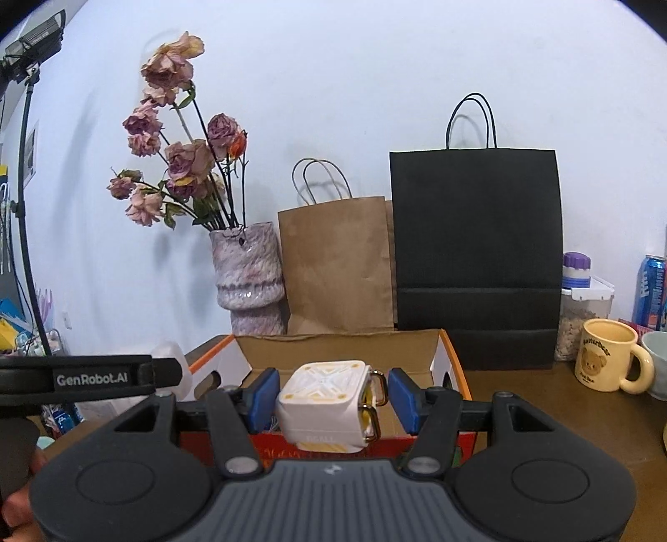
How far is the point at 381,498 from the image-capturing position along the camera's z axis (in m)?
0.047

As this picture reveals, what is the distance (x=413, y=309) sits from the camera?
0.449m

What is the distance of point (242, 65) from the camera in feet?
1.737

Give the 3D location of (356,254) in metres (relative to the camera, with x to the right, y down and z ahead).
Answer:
(0.035, -0.078, 0.507)

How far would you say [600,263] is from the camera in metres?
0.419

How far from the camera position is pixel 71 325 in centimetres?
111.7

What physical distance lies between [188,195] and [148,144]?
183 mm

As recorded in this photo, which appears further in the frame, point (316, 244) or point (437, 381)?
point (316, 244)

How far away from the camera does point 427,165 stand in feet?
1.295

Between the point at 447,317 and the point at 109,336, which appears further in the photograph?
the point at 109,336

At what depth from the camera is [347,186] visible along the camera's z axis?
0.546 m

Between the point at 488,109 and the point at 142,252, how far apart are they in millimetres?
931

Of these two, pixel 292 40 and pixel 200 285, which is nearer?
pixel 292 40

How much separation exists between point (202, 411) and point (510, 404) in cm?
9.5

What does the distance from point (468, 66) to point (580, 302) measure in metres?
0.448

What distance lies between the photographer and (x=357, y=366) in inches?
5.43

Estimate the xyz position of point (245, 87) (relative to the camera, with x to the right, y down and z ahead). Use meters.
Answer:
(-0.197, -0.471, 0.544)
